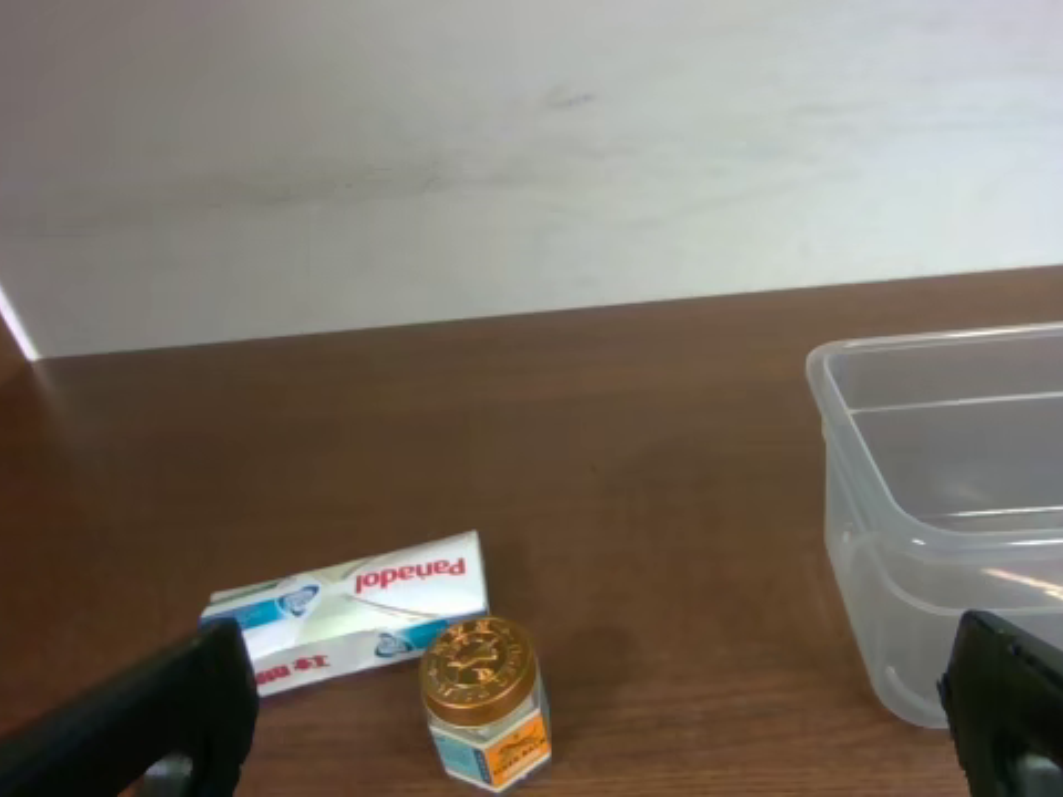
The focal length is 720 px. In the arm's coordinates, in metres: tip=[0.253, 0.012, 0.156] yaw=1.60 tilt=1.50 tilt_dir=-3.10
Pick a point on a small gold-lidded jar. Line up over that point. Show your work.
Small gold-lidded jar: at (483, 694)
Where the gripper would land: below the image
Offset right in the image ≈ -0.052 m
Offset up in the image ≈ 0.089 m
Image right, in the arm's axes = (cos(yaw), sin(yaw)) = (cos(1.60), sin(1.60)) = (-0.029, 1.000)
Image up, in the arm's axes = (-sin(yaw), cos(yaw)) = (-1.000, -0.029)
Move = offset right × image right + offset up × image up = -0.052 × (-0.029, 1.000) + 0.089 × (-1.000, -0.029) = (-0.087, -0.055) m
New position = tip + move = (0.253, 0.012) + (-0.087, -0.055) = (0.166, -0.043) m
Length of the move = √((-0.087)² + (-0.055)²) = 0.103 m
Lined up before moving (within 0.02 m)? 0.103 ≥ 0.02, so no
